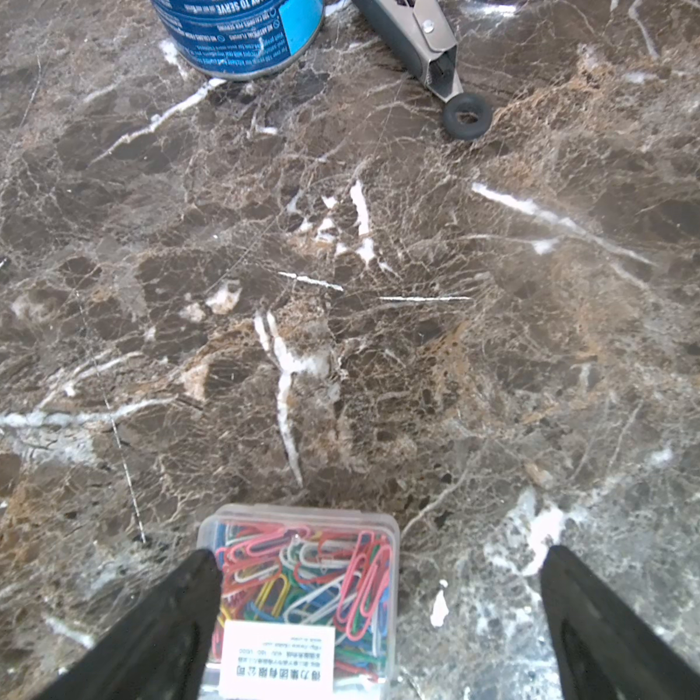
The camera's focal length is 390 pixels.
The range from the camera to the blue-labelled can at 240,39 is 18.2cm.
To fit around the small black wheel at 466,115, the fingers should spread 2.3cm.
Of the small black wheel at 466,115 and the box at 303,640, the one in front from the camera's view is the box.
